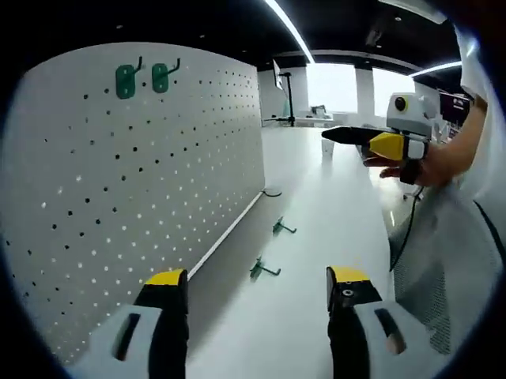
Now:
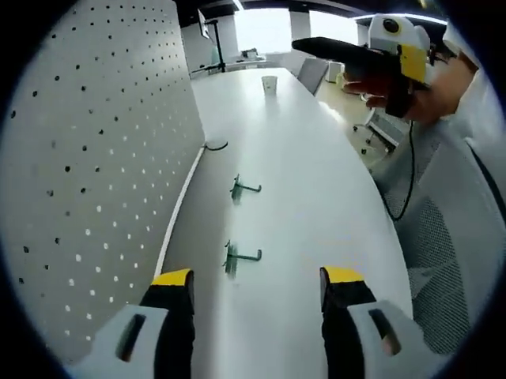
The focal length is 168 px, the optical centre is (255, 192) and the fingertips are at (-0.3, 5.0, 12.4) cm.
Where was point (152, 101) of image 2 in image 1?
[224, 140]
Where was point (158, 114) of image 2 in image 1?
[227, 152]
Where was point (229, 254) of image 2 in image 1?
[257, 265]
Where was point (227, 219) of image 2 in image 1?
[263, 246]
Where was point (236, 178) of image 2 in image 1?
[280, 219]
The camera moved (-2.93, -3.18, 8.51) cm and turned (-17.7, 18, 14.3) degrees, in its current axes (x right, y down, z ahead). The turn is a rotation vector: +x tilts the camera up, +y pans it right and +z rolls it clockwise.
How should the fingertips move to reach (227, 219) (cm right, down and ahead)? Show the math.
In image 1: (263, 246)
Lens distortion: small
With the camera's turn undone = (263, 246) rotated by (17.7, -18, -14.3) degrees = (217, 196)
Shift in y = 196 - 219 = -23 px
Pixels from centre = 196 - 192 = 4 px
Depth = (focal length · move down - pixels from centre · move ahead) / shift = (168 · (-3.18) - 4 · 8.51) / (-23) = (-534.24 - 34.04) / (-23) = -568.28 / (-23) = 24.7 cm
Right of the camera ≈ -4.3 cm
Down from the camera ≈ 4.0 cm
Offset = (right, down, depth) - fingertips = (-4.3, 4.0, 24.7) - (-0.3, 5.0, 12.4) = (-4.0, -1.0, 12.3) cm
Between the fingers? no
